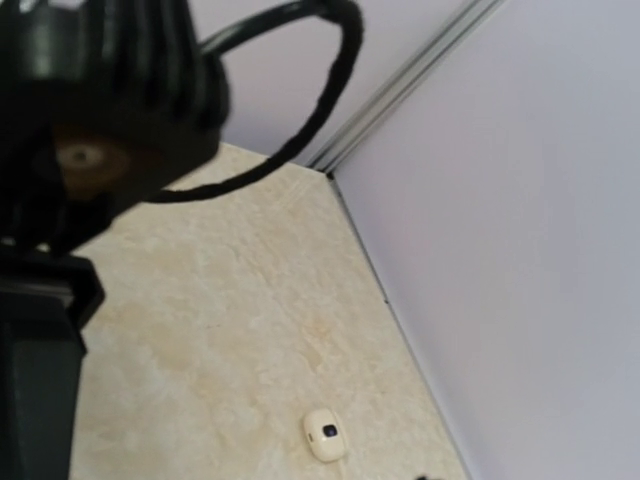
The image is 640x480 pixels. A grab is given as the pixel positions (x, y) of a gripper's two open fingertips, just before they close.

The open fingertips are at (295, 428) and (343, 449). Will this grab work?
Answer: Yes

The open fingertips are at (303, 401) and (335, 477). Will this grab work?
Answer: Yes

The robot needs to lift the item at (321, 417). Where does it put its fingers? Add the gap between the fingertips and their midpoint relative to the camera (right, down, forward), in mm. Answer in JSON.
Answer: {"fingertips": [[299, 401], [340, 477]], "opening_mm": 86, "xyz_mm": [5, 198, 490]}

